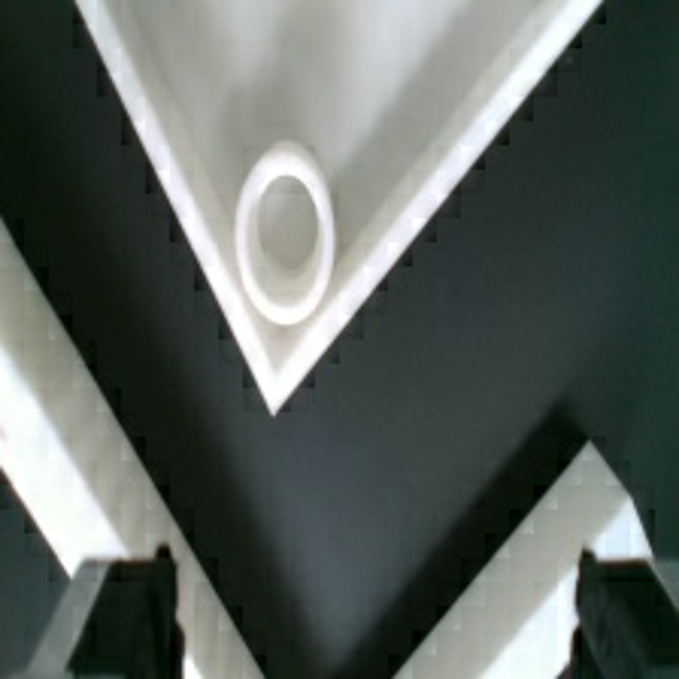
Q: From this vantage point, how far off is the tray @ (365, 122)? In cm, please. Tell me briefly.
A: Maybe 17.6 cm.
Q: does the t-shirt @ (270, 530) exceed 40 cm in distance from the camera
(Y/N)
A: No t-shirt in view, so I can't say.
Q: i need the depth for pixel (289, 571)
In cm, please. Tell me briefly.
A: I'd estimate 20.4 cm.
